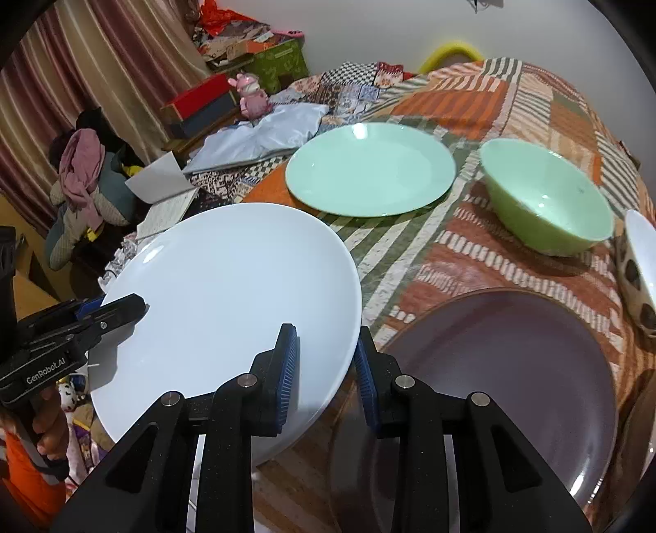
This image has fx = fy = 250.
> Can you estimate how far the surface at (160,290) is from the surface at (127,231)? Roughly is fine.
about 37 inches
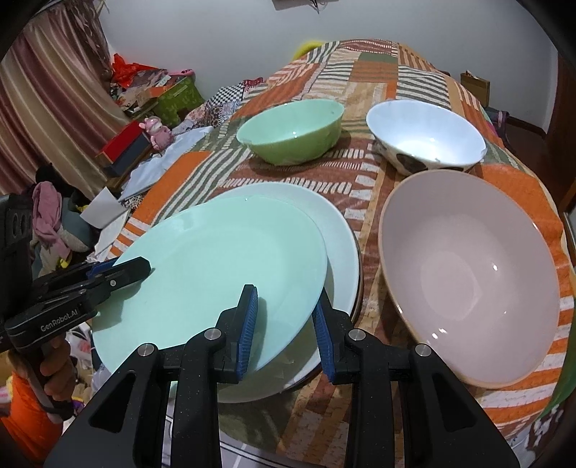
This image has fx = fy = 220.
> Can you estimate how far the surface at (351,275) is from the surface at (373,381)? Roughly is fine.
about 3 inches
